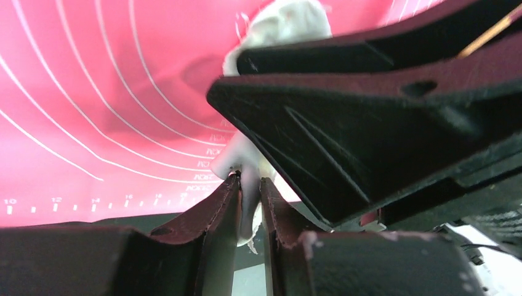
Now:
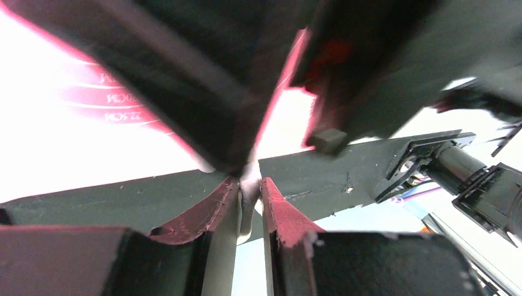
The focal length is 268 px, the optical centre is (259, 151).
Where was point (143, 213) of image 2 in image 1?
hidden
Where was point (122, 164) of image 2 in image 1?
[189, 198]
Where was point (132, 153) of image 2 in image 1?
[201, 191]
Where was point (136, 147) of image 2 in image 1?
[206, 187]
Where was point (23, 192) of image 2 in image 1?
[110, 214]
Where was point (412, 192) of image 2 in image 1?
hidden
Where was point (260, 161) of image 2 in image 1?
hidden
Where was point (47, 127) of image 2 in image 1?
[156, 168]
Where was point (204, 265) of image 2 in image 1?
on the gripper
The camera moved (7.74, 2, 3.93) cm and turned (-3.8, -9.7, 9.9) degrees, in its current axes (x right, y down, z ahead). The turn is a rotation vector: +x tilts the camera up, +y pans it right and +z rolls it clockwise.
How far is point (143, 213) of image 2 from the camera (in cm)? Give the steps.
Same point in image 1: hidden, so can't triangulate
Depth by eye ≈ 21.0 cm
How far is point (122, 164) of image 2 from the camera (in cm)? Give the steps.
Same point in image 1: (189, 198)
Lens distortion: small
With the camera's turn undone = (189, 198) rotated by (3.8, 9.7, -9.9) degrees = (243, 186)
Shift in x = 243 - 122 = 121 px
Pixels from centre = 243 - 259 = -16 px
Depth = (focal length · move right - pixels from centre · move ahead) / shift = (268 · 7.74 - (-16) · 3.93) / 121 = (2074.32 - (-62.88)) / 121 = 2137.2 / 121 = 17.7 cm
